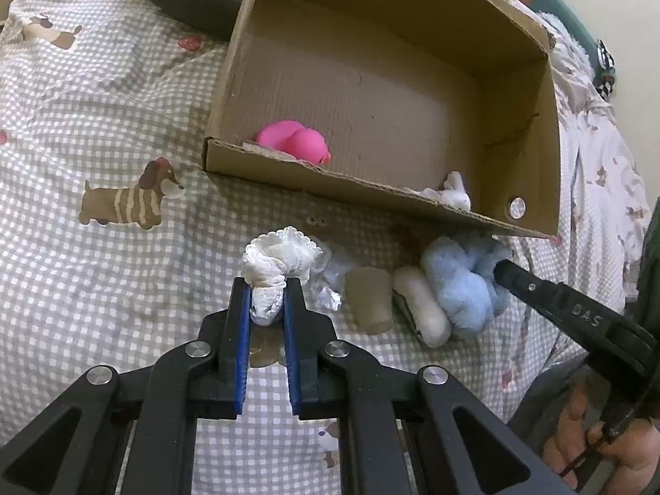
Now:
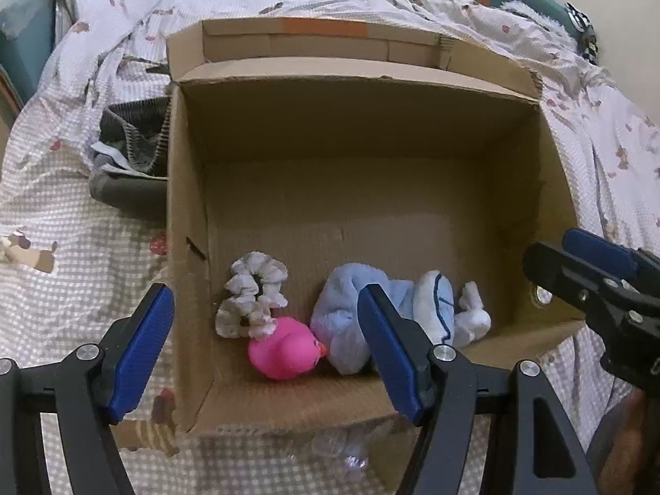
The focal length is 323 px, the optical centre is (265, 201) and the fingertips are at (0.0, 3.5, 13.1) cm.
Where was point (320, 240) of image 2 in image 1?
[341, 76]
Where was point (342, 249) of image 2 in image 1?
[357, 90]
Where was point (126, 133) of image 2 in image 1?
out of view
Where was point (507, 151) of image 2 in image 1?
[511, 82]
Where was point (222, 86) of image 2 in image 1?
out of view
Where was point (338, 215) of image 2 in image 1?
[362, 66]
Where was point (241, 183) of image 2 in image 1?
[287, 12]
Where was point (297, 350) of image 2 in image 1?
[308, 143]
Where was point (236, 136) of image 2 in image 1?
out of view
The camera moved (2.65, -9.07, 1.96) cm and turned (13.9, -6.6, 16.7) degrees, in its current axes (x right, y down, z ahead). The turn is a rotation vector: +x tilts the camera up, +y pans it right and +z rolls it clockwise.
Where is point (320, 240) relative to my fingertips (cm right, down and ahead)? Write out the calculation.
Match in image 1: (341, 76)
Lens distortion: too large to triangulate
Depth: about 24.5 cm
Right of the camera = (x - centre x) * depth / focal length = (320 - 265) * 24.5 / 323 = 4.2 cm
Down from the camera = (y - centre y) * depth / focal length = (240 - 201) * 24.5 / 323 = 3.0 cm
Offset = (right, down, depth) - fingertips = (4.2, 3.0, 24.5) - (0.0, 3.5, 13.1) = (4.2, -0.5, 11.4) cm
Is that point where the fingertips would close? no
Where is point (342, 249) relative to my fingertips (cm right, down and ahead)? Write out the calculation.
Match in image 1: (357, 90)
Lens distortion: too large to triangulate
Depth: about 24.3 cm
Right of the camera = (x - centre x) * depth / focal length = (342 - 265) * 24.3 / 323 = 5.8 cm
Down from the camera = (y - centre y) * depth / focal length = (249 - 201) * 24.3 / 323 = 3.6 cm
Offset = (right, down, depth) - fingertips = (5.8, 3.6, 24.3) - (0.0, 3.5, 13.1) = (5.8, 0.1, 11.2) cm
Is that point where the fingertips would close? no
